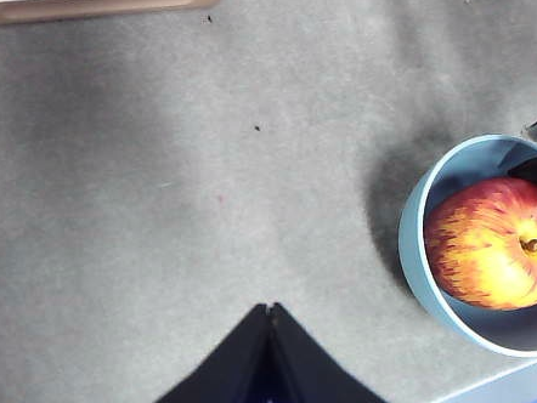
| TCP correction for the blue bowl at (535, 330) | right 150 millimeters, then down 102 millimeters |
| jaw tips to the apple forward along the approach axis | 148 millimeters |
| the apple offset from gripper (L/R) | right 120 millimeters |
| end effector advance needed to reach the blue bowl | 154 millimeters |
